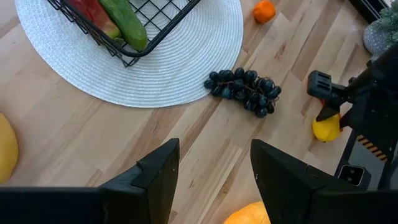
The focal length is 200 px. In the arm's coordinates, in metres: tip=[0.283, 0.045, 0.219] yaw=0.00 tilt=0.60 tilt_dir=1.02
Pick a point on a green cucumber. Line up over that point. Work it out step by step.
Green cucumber: pixel (125, 25)
Spot straight below the gripper: (158, 146)
Offset right in the image ≈ -0.062 m
Offset up in the image ≈ 0.179 m
Image right, in the arm's axes = (cos(yaw), sin(yaw)) = (cos(0.00), sin(0.00)) = (1.000, 0.000)
Image up, in the arm's axes = (-sin(yaw), cos(yaw)) = (0.000, 1.000)
Move = offset right * image right + offset up * image up = -0.062 * (1.000, 0.000) + 0.179 * (0.000, 1.000) = (-0.062, 0.179) m
Goal = tip + move = (0.283, 0.045) + (-0.062, 0.179) = (0.221, 0.224) m
Length of the move = sqrt((-0.062)^2 + 0.179^2) = 0.189 m
Lined up already (within 0.02 m)? 0.189 >= 0.02, so no
